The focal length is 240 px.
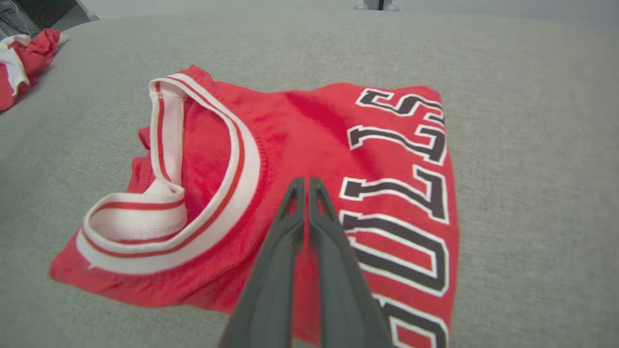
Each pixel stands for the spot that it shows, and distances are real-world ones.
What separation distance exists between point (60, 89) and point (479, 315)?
1.559ft

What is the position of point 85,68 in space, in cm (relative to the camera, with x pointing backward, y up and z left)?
(-30.4, 13.8, 29.9)

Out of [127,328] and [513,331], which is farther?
[127,328]

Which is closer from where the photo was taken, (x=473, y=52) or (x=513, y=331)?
(x=513, y=331)

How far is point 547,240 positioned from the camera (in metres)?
0.128

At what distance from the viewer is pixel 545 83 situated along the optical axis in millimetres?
190

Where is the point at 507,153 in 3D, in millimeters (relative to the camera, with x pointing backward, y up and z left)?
(-158, 12, -137)

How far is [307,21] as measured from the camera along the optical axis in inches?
11.72

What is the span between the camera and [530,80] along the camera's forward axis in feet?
0.633

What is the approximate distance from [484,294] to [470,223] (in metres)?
0.039

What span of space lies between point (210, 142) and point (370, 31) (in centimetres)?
22.1

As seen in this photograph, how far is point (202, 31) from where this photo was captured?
319mm

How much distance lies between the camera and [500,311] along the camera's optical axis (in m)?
0.116

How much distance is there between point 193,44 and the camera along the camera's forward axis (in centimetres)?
29.5

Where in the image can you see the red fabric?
[290,126]

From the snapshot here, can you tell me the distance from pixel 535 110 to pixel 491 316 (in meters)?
0.159

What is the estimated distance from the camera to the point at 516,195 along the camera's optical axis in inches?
5.63
